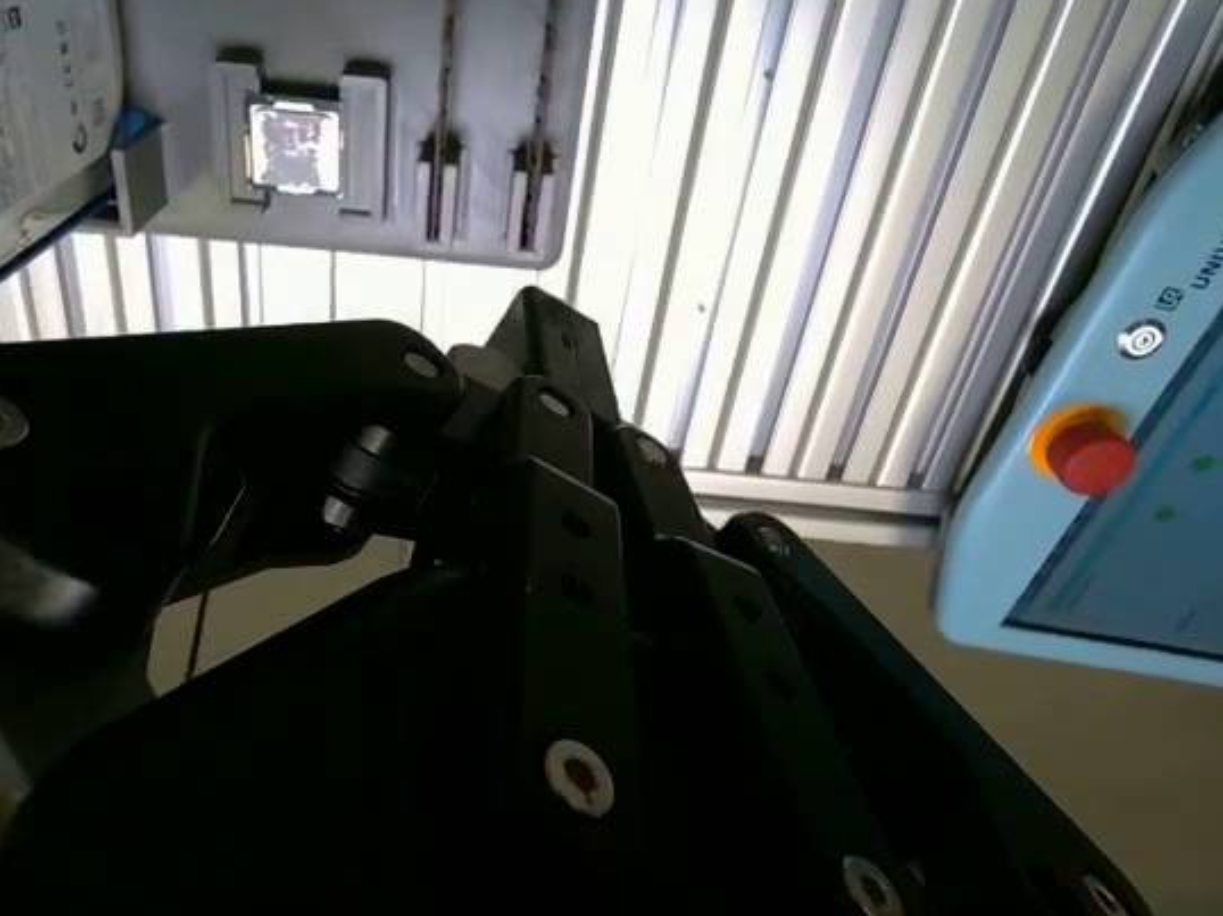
<question>After a pan to centre the processor chip located at column 292, row 132 that stops halfway, on which side of centre does the processor chip located at column 292, row 132 remain, right or left?
A: left
B: right</question>
<answer>A</answer>
<question>A person faces the camera. To push the red button located at column 1090, row 458 toward the processor chip located at column 292, row 132, which way should they slide it, their right or left?
A: right
B: left</question>
<answer>A</answer>
<question>If the image were displayed upside down on a monitor, which of the processor chip located at column 292, row 132 or the red button located at column 1090, row 458 would a viewer see further up the screen?
A: the processor chip
B: the red button</question>
<answer>B</answer>
